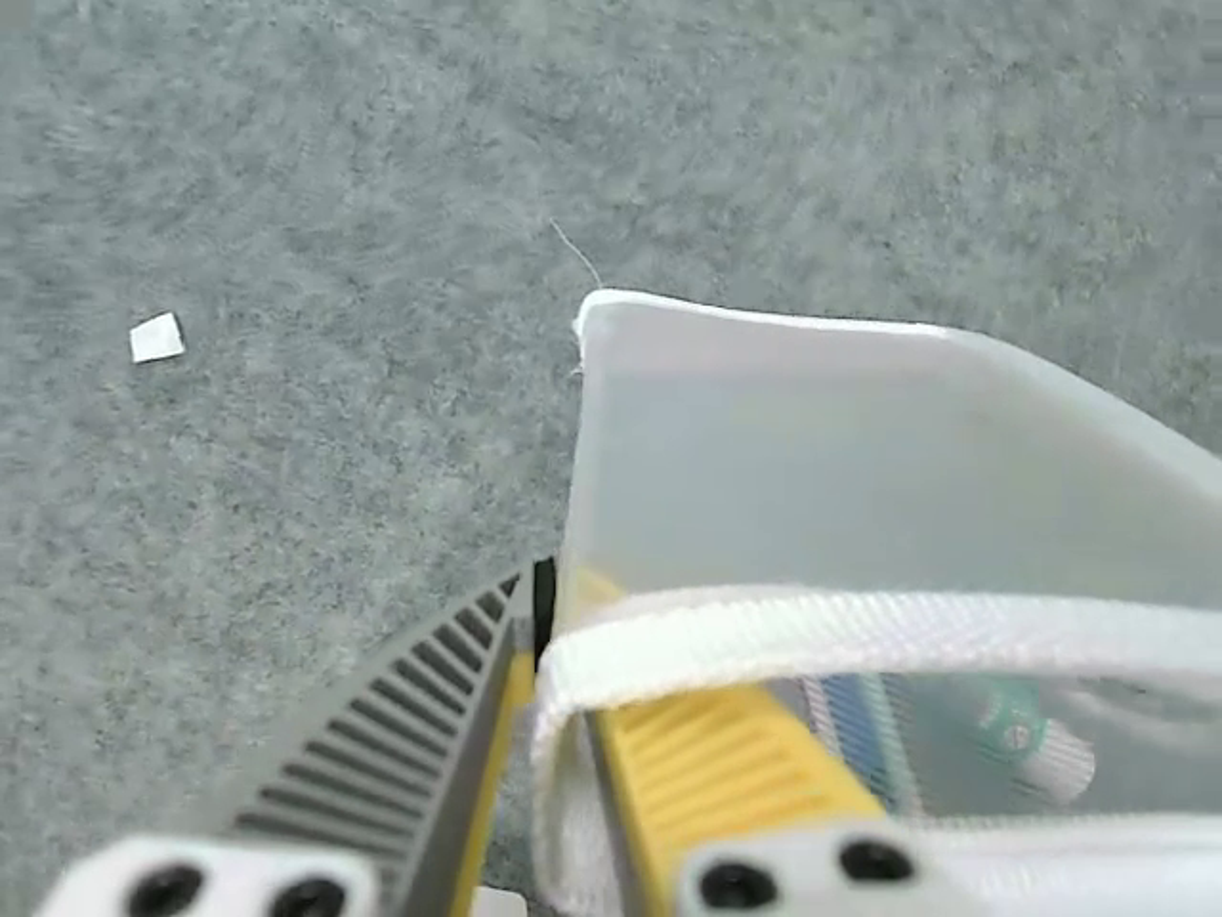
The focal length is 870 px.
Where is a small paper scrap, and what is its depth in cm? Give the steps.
Position in the image: (159, 339)
Edges: (131, 345), (181, 332)
Apparent size = sqrt((181 - 131)**2 + (345 - 332)**2) = 52 px
True size ~ 1.5 cm
Distance = focal length * true size / apparent size = 870 * 1.5 / 52 = 25.1 cm
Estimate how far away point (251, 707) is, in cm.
26.9
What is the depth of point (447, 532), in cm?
27.3
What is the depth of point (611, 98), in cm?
27.1
